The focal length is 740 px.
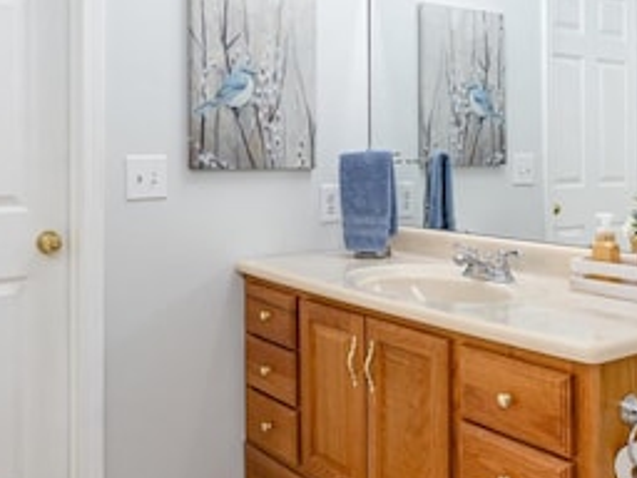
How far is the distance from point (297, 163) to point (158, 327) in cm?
64

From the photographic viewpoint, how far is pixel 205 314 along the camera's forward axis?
216 centimetres

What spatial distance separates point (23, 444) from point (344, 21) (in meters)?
1.57

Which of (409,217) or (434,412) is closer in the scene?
(434,412)

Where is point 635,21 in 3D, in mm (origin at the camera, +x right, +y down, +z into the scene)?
(749, -521, 1739)

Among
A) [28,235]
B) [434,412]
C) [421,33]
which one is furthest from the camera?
[421,33]

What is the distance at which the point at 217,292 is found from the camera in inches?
85.6

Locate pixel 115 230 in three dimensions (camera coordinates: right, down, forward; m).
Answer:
(-0.55, -0.03, 1.97)

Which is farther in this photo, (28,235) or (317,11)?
(317,11)

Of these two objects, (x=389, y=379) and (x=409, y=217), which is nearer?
(x=389, y=379)

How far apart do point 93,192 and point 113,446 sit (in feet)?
2.26

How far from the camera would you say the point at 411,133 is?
2330 mm

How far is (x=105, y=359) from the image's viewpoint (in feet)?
6.54

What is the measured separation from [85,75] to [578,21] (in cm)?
127

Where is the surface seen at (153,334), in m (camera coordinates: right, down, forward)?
(-0.46, 0.26, 2.07)

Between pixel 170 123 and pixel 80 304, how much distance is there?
55 centimetres

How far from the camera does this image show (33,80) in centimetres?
186

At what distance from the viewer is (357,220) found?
7.34ft

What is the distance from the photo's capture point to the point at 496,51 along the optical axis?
209 cm

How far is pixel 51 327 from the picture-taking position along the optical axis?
1962 millimetres

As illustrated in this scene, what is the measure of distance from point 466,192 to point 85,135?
1.10 metres

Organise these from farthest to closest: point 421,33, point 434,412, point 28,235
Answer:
point 421,33, point 28,235, point 434,412

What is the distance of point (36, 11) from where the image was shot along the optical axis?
1.85m
